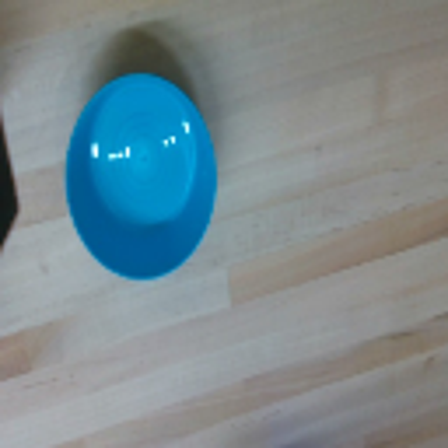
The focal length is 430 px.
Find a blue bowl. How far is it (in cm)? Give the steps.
Location: (141, 176)
Endpoints: (68, 176), (215, 176)
Size in the image = 215 - 68 = 147 px
Physical size ≈ 11.8 cm
Depth = focal length · physical size / size in the image = 430 · 11.8 / 147 = 34.5 cm
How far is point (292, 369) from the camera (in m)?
0.478
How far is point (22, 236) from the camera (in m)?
0.379
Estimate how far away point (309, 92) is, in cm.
38.3
